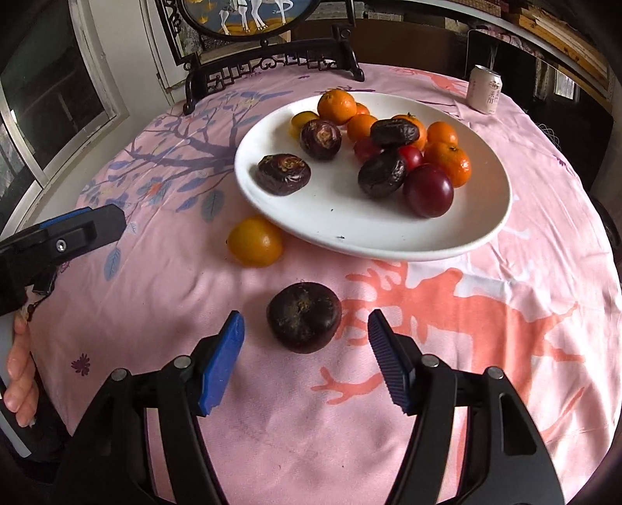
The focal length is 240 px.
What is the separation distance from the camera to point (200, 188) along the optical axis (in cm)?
23.1

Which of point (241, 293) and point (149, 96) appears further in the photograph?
point (149, 96)

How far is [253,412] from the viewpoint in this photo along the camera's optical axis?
0.114 m

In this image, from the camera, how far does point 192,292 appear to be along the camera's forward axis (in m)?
0.164

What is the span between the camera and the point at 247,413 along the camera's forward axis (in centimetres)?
11.4

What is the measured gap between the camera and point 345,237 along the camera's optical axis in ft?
0.533

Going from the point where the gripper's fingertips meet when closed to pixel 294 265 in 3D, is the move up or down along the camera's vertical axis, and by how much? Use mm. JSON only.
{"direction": "up", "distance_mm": 29}

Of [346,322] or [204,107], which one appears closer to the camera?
[346,322]

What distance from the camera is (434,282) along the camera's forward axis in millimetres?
146

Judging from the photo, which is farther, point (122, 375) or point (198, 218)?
point (198, 218)

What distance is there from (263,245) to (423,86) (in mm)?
481

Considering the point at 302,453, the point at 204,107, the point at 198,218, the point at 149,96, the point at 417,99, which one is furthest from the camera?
the point at 149,96

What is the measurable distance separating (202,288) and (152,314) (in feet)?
0.165

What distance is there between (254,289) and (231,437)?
0.101 metres

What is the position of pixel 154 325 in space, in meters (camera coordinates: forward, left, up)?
(0.150, 0.118, -0.055)

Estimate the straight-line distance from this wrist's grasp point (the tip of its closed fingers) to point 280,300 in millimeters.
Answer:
19

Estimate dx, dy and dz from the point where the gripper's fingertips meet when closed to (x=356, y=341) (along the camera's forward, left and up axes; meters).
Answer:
(0.004, -0.028, -0.015)

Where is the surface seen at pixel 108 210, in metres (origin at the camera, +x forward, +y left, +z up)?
(0.084, 0.096, 0.021)

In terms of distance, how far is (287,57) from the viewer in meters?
0.394

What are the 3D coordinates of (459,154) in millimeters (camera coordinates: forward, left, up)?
(160, -128, 84)

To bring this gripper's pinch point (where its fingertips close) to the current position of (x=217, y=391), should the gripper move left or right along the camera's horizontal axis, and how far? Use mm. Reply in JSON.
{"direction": "left", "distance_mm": 35}

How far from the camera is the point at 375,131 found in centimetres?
16.7

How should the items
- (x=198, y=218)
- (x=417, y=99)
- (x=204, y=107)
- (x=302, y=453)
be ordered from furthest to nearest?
(x=204, y=107)
(x=417, y=99)
(x=198, y=218)
(x=302, y=453)

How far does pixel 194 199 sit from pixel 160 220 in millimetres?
42

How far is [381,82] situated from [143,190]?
46.3 centimetres

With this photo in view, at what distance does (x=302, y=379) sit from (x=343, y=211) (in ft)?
0.403

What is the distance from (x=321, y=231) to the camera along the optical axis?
0.166 m
